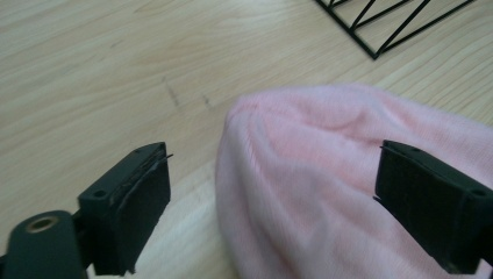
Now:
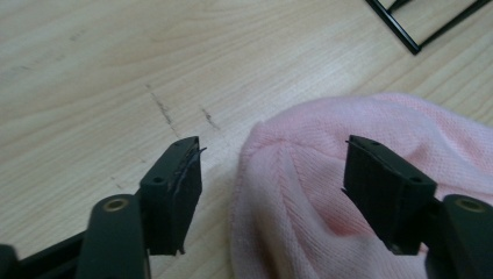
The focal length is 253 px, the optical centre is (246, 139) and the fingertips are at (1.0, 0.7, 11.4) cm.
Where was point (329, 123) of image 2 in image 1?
[293, 96]
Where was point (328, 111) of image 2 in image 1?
[294, 90]
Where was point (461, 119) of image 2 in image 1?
[401, 99]
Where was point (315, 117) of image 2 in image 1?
[283, 93]
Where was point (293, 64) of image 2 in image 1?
[275, 65]
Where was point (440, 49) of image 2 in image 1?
[396, 56]
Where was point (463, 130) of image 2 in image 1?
[401, 106]
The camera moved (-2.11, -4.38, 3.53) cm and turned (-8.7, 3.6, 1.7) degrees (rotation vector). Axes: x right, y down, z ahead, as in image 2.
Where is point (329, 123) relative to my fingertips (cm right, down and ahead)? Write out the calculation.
Match in image 1: (293, 96)
Lens distortion: small
Without the rotation = (293, 96) rotated by (8.7, -3.6, -1.7) degrees = (276, 55)
Disparity in y = 55 − 123 = -68 px
Pixels from centre = 55 − 139 = -84 px
Depth = (focal length × move down − pixels from centre × move ahead) / disparity = (253 × (-4.38) − (-84) × 3.53) / (-68) = (-1108.14 − (-296.52)) / (-68) = -811.62 / (-68) = 11.9 cm
Right of the camera = (x − centre x) × depth / focal length = (329 − 246) × 11.9 / 253 = 3.9 cm
Down from the camera = (y − centre y) × depth / focal length = (123 − 139) × 11.9 / 253 = -0.8 cm
Offset = (right, down, depth) − fingertips = (3.9, -0.8, 11.9) − (1.0, 0.7, 11.4) = (2.9, -1.5, 0.5) cm
If I closed now, would that point be between the fingertips? maybe
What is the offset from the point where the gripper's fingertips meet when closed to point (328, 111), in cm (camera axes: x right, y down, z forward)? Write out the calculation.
Match in image 1: (294, 90)
Lens distortion: small
Without the rotation = (294, 90) rotated by (8.7, -3.6, -1.7) degrees = (277, 48)
Disparity in y = 48 − 111 = -63 px
Pixels from centre = 48 − 139 = -91 px
Depth = (focal length × move down − pixels from centre × move ahead) / disparity = (253 × (-4.38) − (-91) × 3.53) / (-63) = (-1108.14 − (-321.23)) / (-63) = -786.91 / (-63) = 12.5 cm
Right of the camera = (x − centre x) × depth / focal length = (328 − 246) × 12.5 / 253 = 4.1 cm
Down from the camera = (y − centre y) × depth / focal length = (111 − 139) × 12.5 / 253 = -1.4 cm
Offset = (right, down, depth) − fingertips = (4.1, -1.4, 12.5) − (1.0, 0.7, 11.4) = (3.1, -2.1, 1.1) cm
If I closed now, would that point be between the fingertips? no
